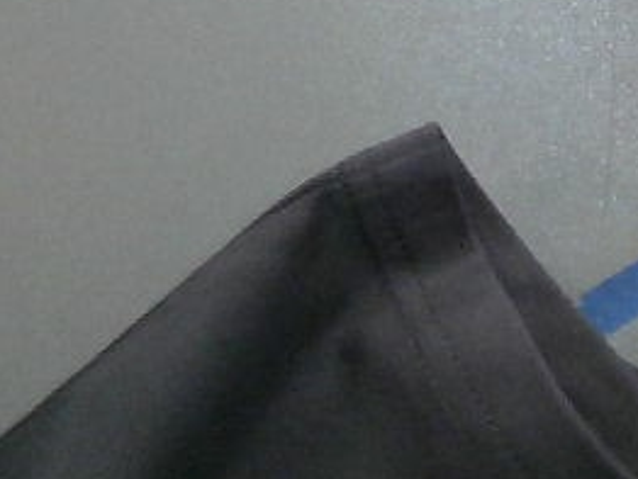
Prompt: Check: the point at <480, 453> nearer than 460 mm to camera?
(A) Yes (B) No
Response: A

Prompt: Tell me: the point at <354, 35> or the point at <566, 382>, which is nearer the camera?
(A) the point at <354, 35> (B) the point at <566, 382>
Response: B

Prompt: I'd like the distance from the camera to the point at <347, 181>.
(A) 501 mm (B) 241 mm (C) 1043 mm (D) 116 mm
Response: B

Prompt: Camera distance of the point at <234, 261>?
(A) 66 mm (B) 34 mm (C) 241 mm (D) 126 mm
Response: C

